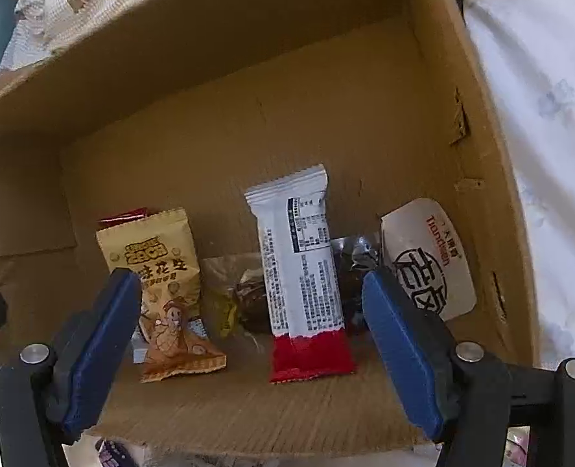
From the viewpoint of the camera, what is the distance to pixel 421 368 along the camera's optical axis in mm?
78

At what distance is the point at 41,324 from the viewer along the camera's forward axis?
234 millimetres

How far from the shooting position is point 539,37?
0.681 feet

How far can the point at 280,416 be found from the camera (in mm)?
167

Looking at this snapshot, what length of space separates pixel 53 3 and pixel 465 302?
672 millimetres

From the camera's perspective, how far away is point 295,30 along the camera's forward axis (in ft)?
0.611

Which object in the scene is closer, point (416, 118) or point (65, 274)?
point (416, 118)

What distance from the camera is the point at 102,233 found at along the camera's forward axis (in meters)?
0.224

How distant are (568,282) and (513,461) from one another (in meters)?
0.095

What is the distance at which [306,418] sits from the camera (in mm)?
160

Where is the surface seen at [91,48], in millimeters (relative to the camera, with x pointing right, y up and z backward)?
(-86, 79, -146)

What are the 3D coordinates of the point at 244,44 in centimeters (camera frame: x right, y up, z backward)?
(-2.1, 9.7, -18.8)

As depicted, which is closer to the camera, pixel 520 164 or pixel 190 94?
pixel 520 164

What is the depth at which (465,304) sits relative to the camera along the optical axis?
20.3cm

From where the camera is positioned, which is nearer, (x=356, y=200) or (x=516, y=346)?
(x=516, y=346)

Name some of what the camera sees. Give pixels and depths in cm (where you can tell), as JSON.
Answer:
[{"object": "round white snack pack", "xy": [428, 258], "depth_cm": 19.7}, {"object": "dark candy", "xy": [354, 258], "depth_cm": 20.2}, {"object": "small clear-wrapped brown candy", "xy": [242, 296]}]

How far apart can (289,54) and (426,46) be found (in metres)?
0.082

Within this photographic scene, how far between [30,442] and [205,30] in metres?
0.172
